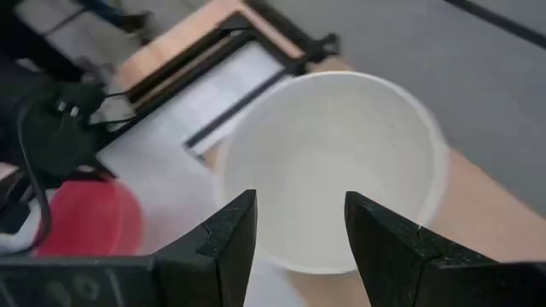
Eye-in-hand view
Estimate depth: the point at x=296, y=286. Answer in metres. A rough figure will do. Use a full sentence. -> Measured from the camera, the point at x=296, y=286 is 0.25m away.
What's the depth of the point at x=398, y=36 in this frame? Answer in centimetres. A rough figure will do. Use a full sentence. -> The estimated depth of the point at x=398, y=36 from the camera is 142cm.
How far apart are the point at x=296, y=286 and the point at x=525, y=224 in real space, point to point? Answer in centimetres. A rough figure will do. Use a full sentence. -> Measured in 3D, the distance from the point at x=296, y=286 to the point at x=525, y=224 is 20cm.
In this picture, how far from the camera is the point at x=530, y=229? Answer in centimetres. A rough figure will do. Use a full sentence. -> From the lens, the point at x=530, y=229 is about 22cm away.
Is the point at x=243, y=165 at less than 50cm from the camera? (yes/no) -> Yes.
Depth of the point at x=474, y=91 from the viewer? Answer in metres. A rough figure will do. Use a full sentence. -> The z-distance from the camera to the point at x=474, y=91 is 1.21m.
